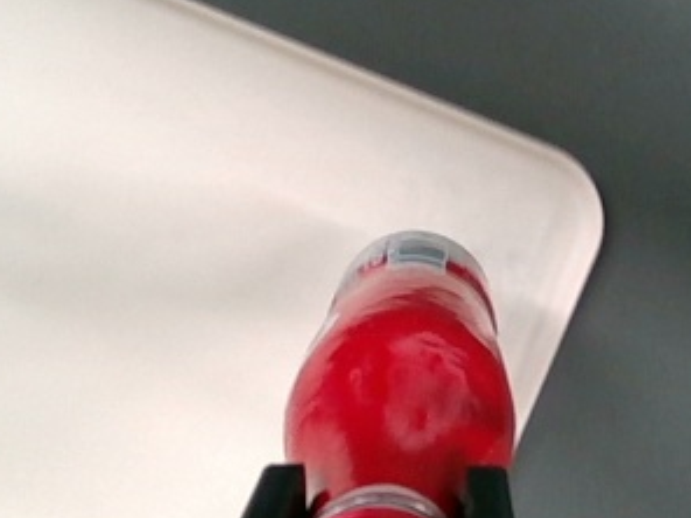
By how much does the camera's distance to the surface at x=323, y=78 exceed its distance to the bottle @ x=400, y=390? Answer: 23.8 centimetres
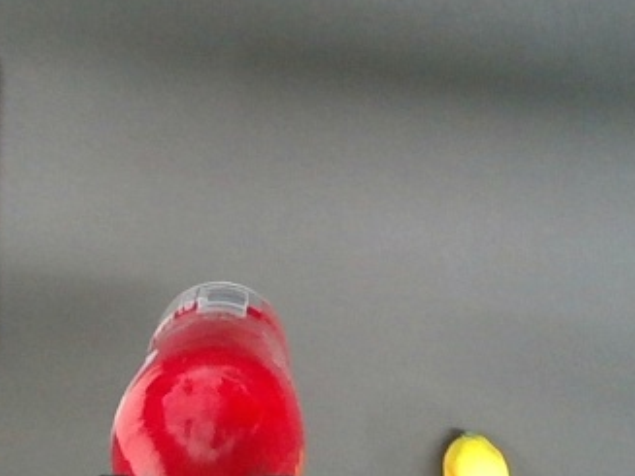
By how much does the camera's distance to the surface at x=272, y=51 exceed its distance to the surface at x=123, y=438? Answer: 36.3 centimetres
